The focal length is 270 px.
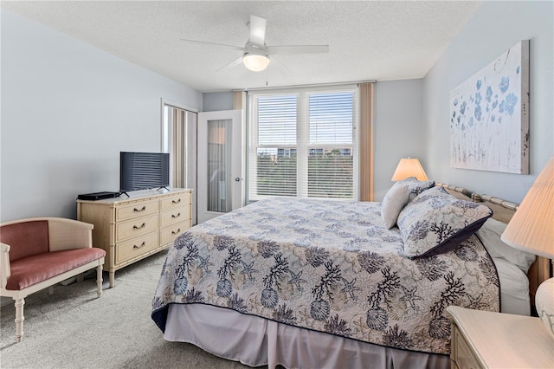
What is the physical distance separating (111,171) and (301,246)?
290 centimetres

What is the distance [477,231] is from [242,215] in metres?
1.76

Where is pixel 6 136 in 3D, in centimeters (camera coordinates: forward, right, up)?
(239, -236, 42)

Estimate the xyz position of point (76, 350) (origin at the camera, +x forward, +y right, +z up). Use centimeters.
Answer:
(186, -136, -113)

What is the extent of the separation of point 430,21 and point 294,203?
2.26 meters

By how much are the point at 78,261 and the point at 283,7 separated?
278 centimetres

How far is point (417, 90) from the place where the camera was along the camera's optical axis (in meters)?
4.27

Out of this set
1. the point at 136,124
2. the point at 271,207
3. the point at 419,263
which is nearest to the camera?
the point at 419,263

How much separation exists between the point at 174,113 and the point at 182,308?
4.62 meters

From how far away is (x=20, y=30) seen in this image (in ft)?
8.13

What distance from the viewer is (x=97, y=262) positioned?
256cm

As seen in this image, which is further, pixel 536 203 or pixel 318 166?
pixel 318 166

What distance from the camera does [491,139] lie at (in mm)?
2018

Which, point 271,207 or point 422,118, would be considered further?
point 422,118

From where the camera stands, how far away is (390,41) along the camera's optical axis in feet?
9.68

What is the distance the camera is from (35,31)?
259 centimetres

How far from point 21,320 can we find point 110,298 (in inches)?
27.4

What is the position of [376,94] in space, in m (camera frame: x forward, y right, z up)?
(4.45, 1.61, 1.46)

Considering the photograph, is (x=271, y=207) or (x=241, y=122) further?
(x=241, y=122)

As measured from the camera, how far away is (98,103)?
10.6 feet

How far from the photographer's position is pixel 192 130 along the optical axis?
5492 mm

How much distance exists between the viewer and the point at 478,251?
57.9 inches

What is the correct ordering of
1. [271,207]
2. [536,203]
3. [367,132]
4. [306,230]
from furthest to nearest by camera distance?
[367,132] → [271,207] → [306,230] → [536,203]
